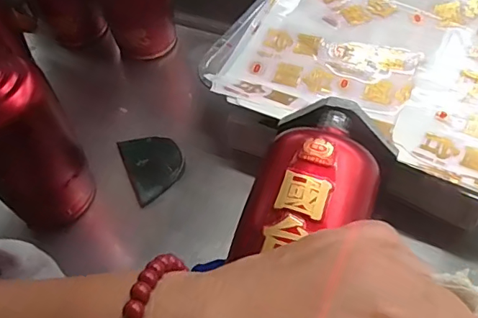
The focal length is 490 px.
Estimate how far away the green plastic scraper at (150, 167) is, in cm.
50.4
